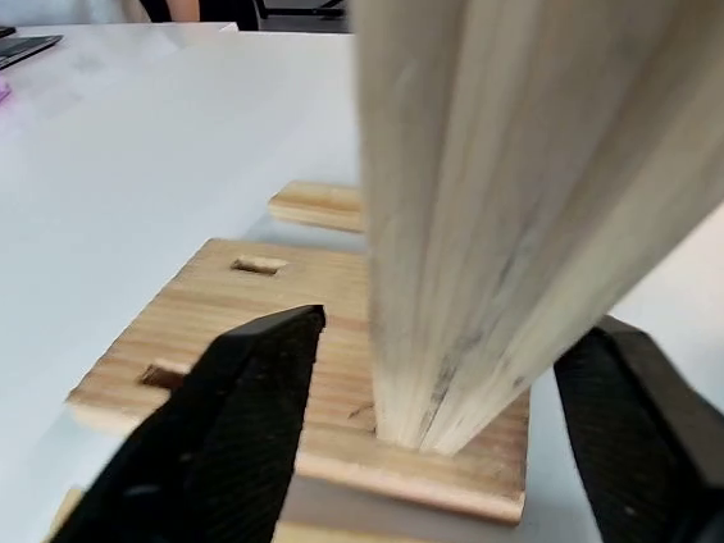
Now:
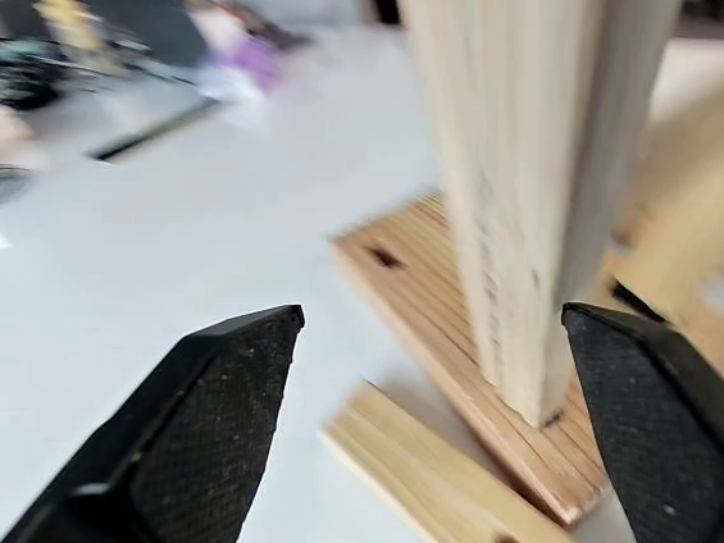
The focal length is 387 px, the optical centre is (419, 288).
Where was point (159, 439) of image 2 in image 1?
on the gripper
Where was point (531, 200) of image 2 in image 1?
moved
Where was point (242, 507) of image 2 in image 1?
on the gripper
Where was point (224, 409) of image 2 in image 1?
on the gripper
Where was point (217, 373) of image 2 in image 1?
on the gripper
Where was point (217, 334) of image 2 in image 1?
on the gripper
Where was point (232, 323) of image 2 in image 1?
on the gripper
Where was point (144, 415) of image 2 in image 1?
on the gripper
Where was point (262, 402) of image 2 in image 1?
on the gripper
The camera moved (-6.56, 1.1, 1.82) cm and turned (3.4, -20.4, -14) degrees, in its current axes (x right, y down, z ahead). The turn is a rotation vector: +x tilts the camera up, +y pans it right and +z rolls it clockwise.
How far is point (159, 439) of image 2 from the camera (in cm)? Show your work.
In image 1: it moves with the camera, so can't triangulate
Depth by eye ≈ 5.2 cm
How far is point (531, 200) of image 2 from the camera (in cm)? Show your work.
In image 1: it moved, so can't triangulate
Depth by eye ≈ 9.2 cm
